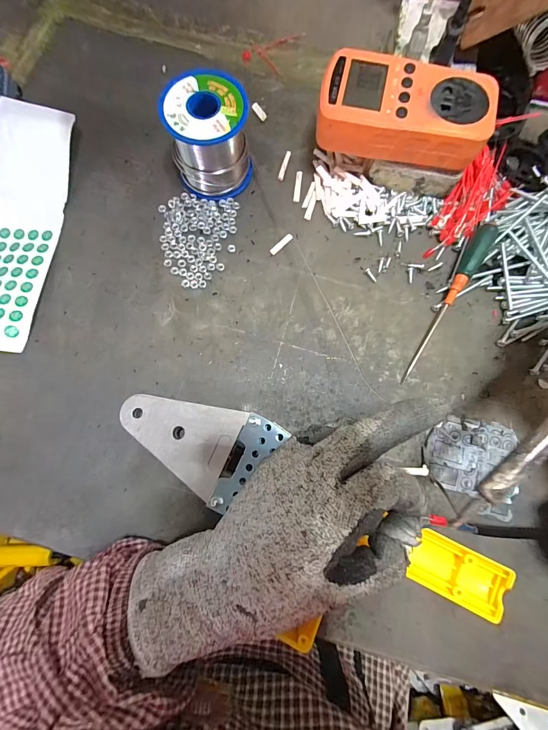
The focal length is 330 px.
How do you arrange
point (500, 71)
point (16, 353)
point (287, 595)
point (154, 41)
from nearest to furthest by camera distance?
point (287, 595)
point (16, 353)
point (500, 71)
point (154, 41)

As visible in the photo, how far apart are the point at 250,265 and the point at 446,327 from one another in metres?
0.175

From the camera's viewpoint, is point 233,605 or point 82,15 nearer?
point 233,605

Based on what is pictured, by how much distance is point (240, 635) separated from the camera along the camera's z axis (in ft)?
0.545

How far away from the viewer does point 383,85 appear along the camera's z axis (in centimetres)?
24.8

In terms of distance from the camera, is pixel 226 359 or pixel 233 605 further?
pixel 226 359

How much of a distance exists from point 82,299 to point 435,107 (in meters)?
0.311

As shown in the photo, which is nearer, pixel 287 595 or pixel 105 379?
pixel 287 595

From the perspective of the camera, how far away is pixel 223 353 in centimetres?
27.4

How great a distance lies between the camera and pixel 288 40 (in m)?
0.344

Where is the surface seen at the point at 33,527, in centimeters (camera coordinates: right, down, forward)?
(-17.6, 11.9, 24.4)

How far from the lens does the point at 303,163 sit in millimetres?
306

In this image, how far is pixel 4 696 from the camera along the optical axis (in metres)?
0.179

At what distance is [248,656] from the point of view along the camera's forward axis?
0.308 m

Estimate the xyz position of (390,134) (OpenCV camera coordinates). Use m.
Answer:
(0.086, -0.170, 0.245)

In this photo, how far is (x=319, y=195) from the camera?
0.296 m

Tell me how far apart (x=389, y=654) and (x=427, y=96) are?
398 mm

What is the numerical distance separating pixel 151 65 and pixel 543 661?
598 millimetres

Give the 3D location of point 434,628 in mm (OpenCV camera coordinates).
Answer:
(112, 185, 234)

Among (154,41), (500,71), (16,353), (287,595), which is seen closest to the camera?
(287,595)

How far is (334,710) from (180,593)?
166mm

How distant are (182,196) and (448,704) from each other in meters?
1.162

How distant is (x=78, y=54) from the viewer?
333 mm
